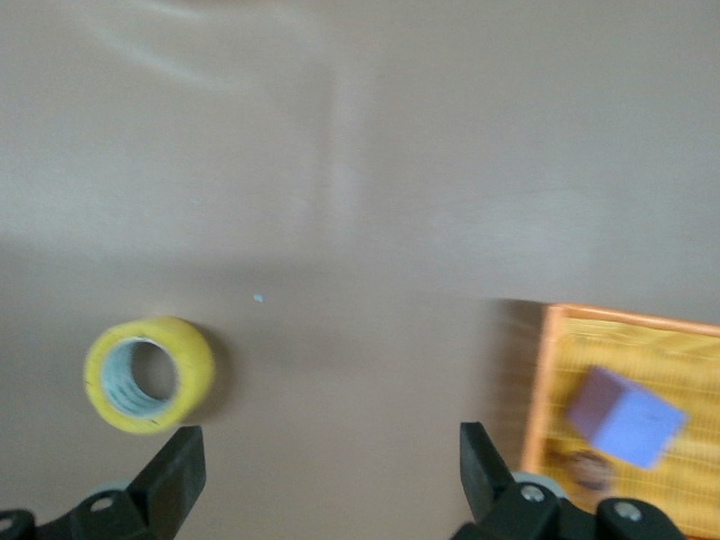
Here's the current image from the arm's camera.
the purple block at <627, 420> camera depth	0.379 metres
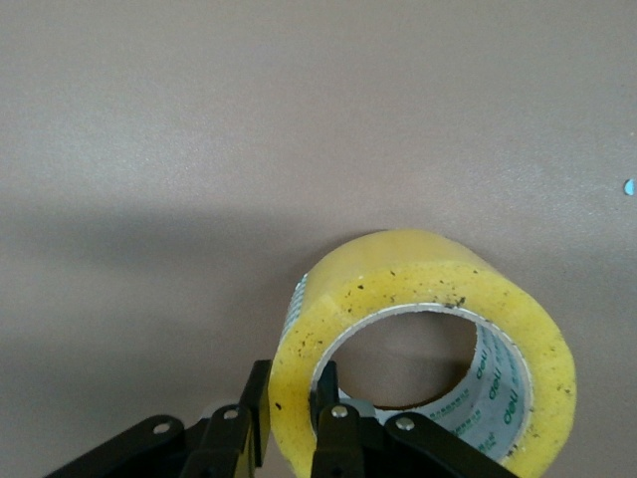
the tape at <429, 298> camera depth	0.124 metres
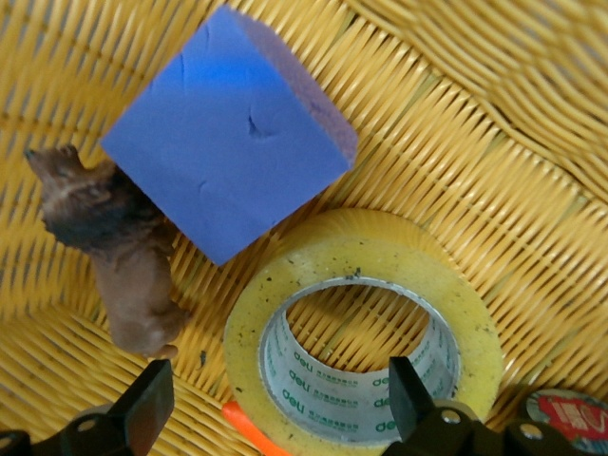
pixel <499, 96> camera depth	0.144 metres
